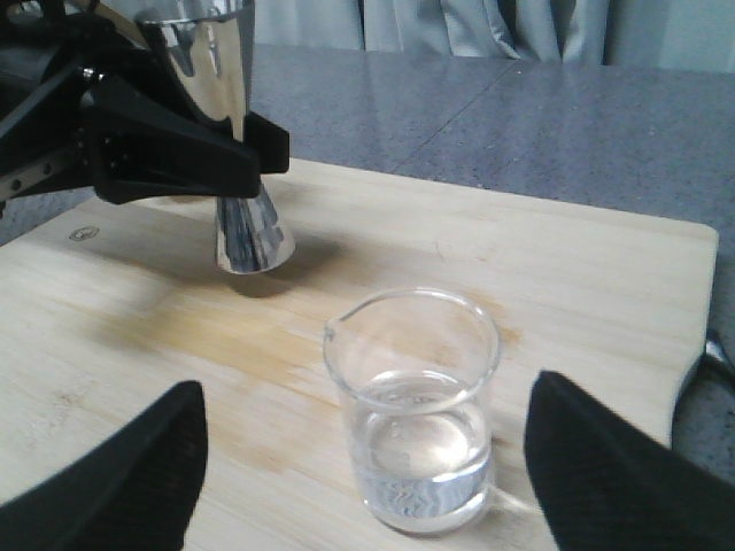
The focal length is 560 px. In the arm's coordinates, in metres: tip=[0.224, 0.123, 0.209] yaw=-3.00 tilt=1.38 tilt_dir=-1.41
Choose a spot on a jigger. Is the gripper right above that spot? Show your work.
Jigger: pixel (202, 43)
Spot straight below the gripper: below the image
Offset right in the image ≈ -0.054 m
Offset up in the image ≈ 0.144 m
Image right, in the arm's axes = (cos(yaw), sin(yaw)) = (cos(-3.00), sin(-3.00)) = (-0.990, -0.141)
Image up, in the arm's axes = (-sin(yaw), cos(yaw)) = (0.141, -0.990)
Move = offset right * image right + offset up * image up = -0.054 * (-0.990, -0.141) + 0.144 * (0.141, -0.990) = (0.074, -0.135) m
Target = tip + move = (0.224, 0.123) + (0.074, -0.135) = (0.298, -0.012) m
Distance to move = sqrt(0.074^2 + (-0.135)^2) = 0.154 m
Lined up (within 0.02 m)? 0.154 >= 0.02, so no
